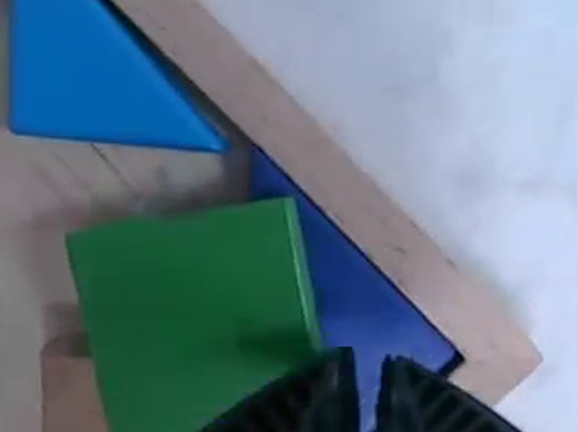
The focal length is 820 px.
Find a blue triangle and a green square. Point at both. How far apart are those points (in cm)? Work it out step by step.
Blue triangle: pixel (84, 71), depth ≈ 12.6 cm
Green square: pixel (191, 313), depth ≈ 13.1 cm
Difference across the image ≈ 4.0 cm
Depth difference = 13.1 − 12.6 = 0.5 cm
Total distance = √(difference across the image² + depth difference²) = √(4.0² + 0.5²) = 4.0 cm
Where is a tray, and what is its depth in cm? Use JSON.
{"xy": [400, 262], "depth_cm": 13.5}
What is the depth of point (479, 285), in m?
0.144
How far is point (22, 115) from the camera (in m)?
0.126
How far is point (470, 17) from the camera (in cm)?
13.7
